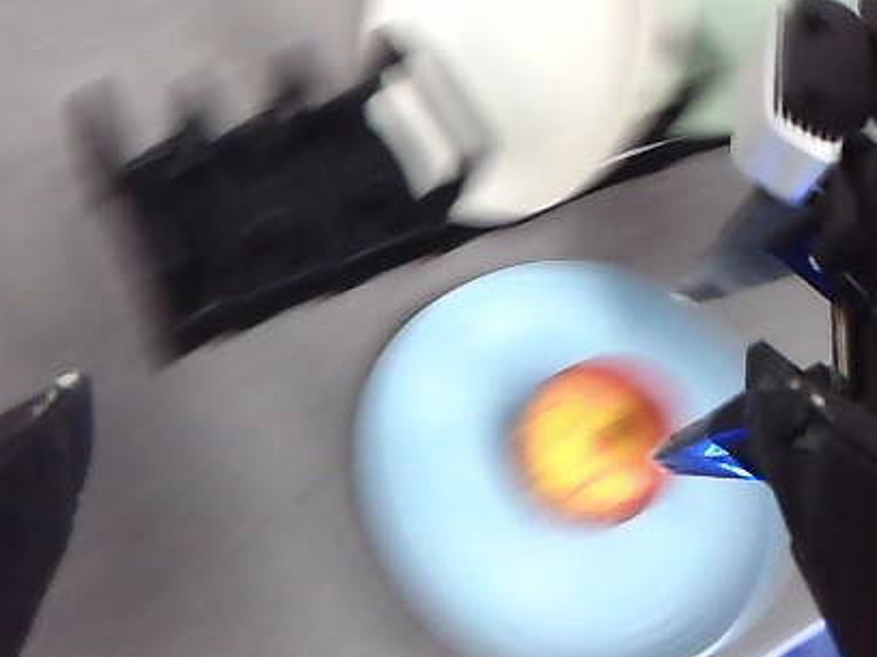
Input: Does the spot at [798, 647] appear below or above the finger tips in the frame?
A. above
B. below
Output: B
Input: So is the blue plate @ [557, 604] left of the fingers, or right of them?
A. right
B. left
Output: A
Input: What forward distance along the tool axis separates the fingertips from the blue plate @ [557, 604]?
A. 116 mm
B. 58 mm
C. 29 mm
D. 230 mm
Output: D
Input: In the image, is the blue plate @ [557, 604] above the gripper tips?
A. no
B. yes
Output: A
